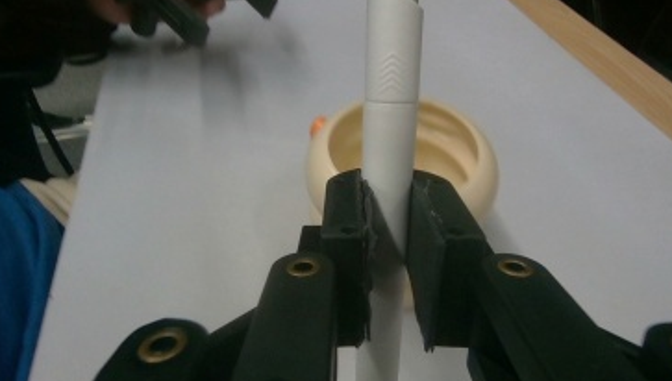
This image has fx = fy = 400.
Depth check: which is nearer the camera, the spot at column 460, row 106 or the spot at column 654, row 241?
The spot at column 654, row 241.

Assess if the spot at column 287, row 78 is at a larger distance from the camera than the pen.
Yep.

